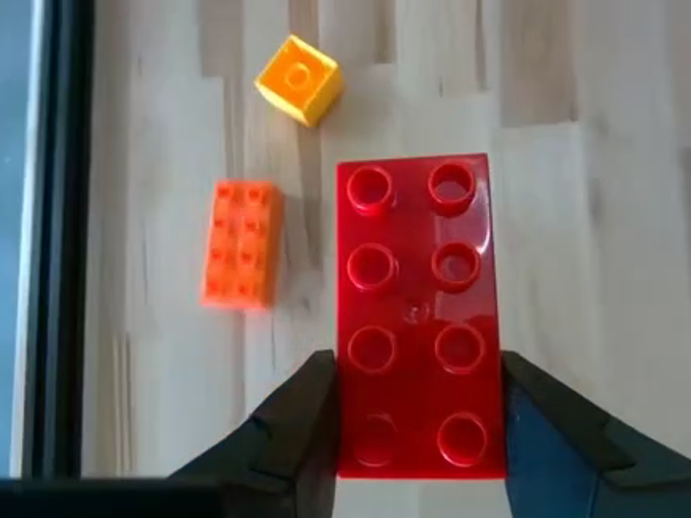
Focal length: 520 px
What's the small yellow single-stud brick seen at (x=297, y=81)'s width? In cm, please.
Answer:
3.7
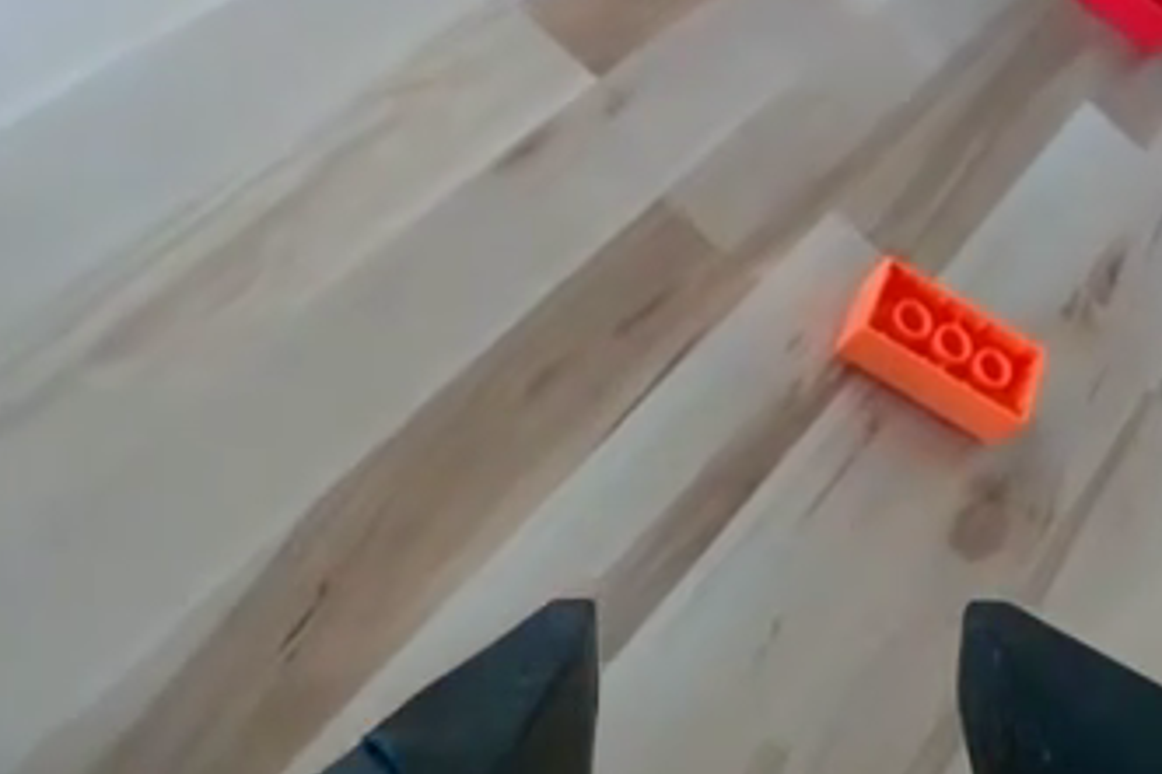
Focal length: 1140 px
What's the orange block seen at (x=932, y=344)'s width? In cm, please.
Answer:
3.6
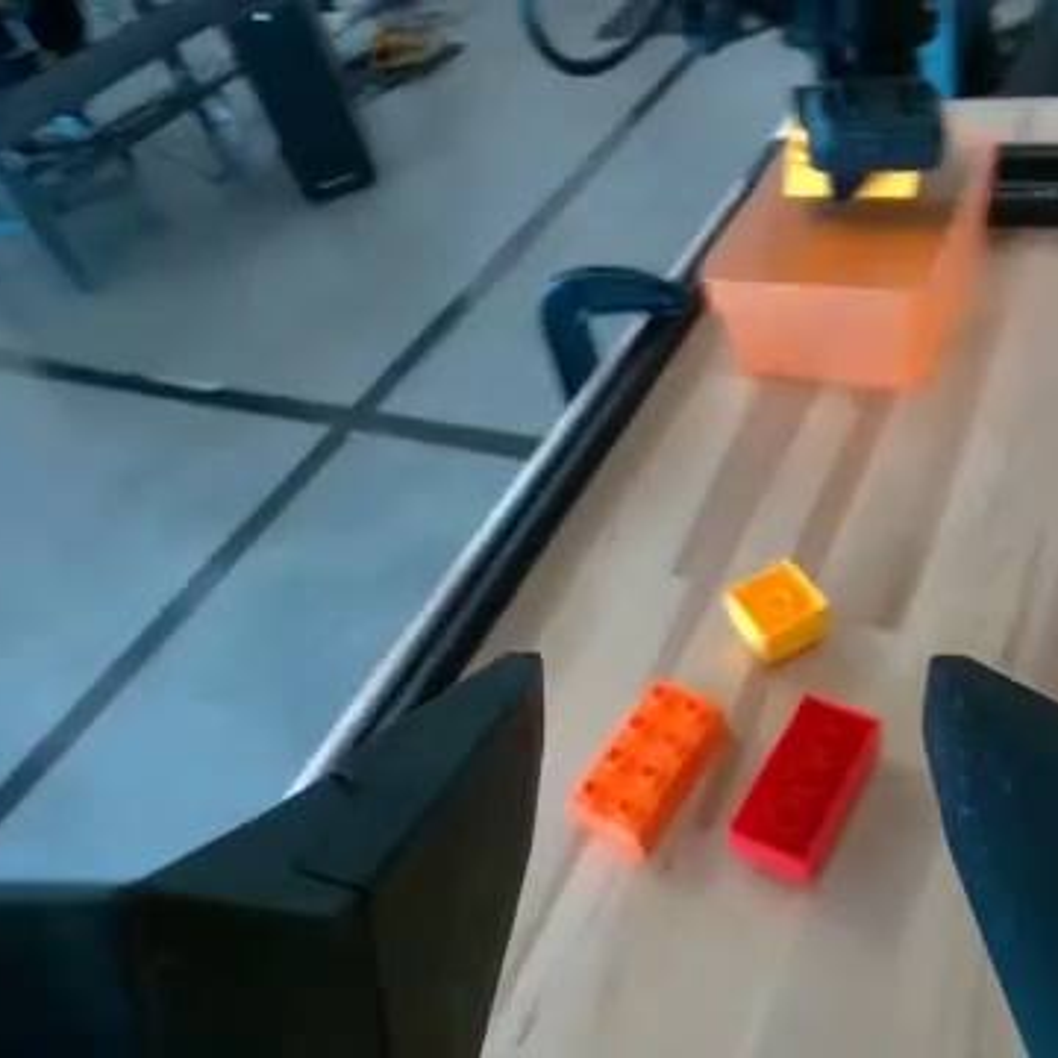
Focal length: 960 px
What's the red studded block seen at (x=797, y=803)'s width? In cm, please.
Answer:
3.3
